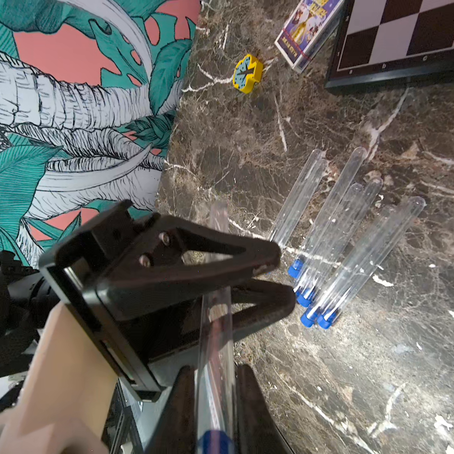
How far apart sideways are the gripper tips and the chessboard at (395, 35), and in what direction?
Right: 6.5 inches.
How far apart sideways are the gripper tips and the tube at (327, 213), and in what direction?
Right: 5.4 inches.
How far apart sideways are the gripper tips and the small yellow toy at (243, 81), and in what direction?
Right: 1.9 inches.
Determine the axial distance between the fingertips and the chessboard at (395, 35).
8.8 inches.
Would the gripper still be short of the small yellow toy at (243, 81) after advancing 30 inches in the direction it points?
No.
Relative to the claw's center line in the wrist camera, how far up or down is the small yellow toy at (243, 81)?
Up: 4.3 inches.
